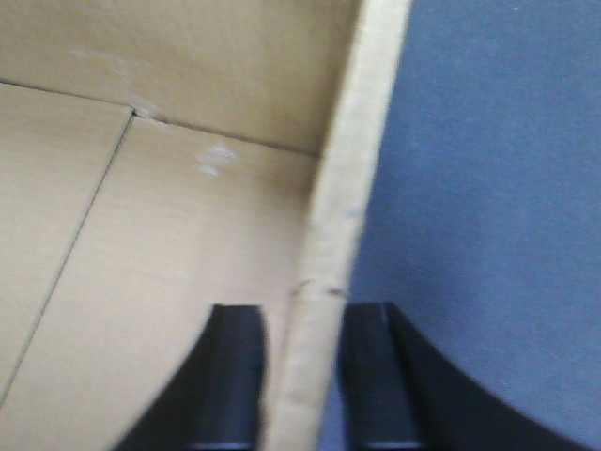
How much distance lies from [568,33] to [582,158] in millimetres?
98

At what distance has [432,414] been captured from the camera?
0.226 feet

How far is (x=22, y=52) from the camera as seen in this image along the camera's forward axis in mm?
282

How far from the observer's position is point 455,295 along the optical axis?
306mm

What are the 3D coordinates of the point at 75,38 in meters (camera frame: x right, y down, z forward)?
(-0.119, -0.092, 0.249)

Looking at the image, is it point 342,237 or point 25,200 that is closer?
point 342,237

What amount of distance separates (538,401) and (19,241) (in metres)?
0.339

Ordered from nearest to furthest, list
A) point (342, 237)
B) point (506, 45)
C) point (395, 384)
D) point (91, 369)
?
point (395, 384)
point (342, 237)
point (91, 369)
point (506, 45)

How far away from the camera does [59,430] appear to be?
26.1 cm

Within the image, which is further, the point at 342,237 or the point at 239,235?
the point at 239,235

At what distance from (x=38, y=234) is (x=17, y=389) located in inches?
3.66

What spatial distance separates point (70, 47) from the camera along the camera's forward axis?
0.858 feet

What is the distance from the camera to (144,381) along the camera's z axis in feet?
0.881

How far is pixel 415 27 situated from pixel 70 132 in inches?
10.23

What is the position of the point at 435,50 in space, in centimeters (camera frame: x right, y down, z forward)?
(10.0, -11.9, 34.7)

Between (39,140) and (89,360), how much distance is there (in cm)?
15.4

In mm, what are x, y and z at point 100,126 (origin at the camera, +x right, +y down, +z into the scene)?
(-138, -58, 323)

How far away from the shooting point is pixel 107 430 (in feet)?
0.852

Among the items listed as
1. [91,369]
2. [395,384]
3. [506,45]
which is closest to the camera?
[395,384]

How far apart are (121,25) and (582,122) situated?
11.85 inches

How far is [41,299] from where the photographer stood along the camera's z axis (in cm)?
28.6

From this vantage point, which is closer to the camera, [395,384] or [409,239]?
[395,384]

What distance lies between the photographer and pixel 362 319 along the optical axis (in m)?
0.099
